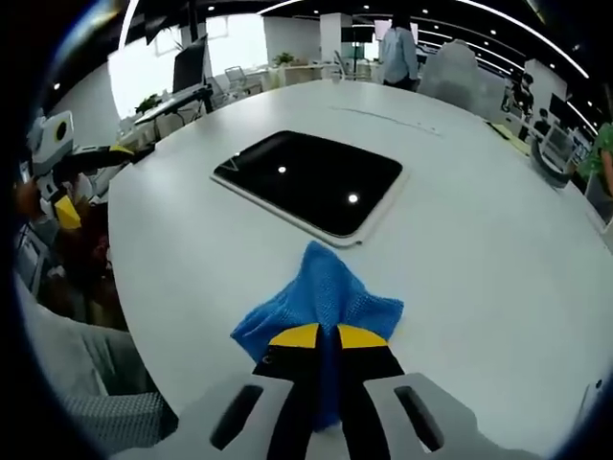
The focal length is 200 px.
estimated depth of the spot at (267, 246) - 177 mm
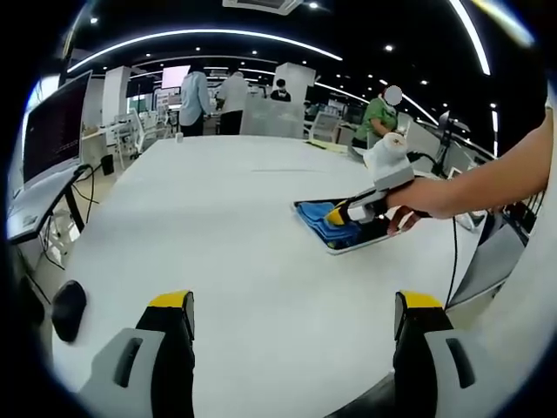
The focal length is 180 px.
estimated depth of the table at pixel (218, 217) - 339 mm
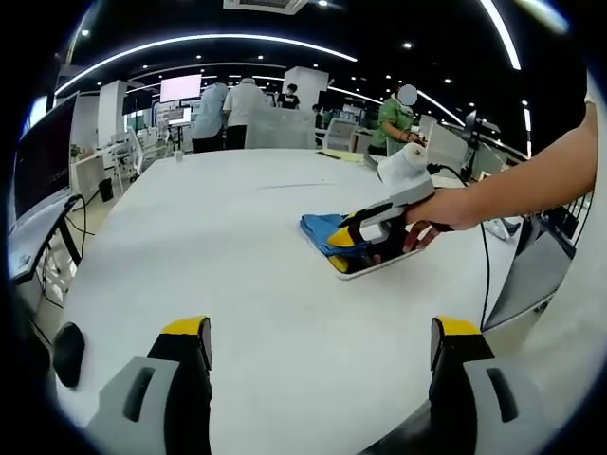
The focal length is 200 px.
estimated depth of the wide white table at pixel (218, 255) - 299 mm
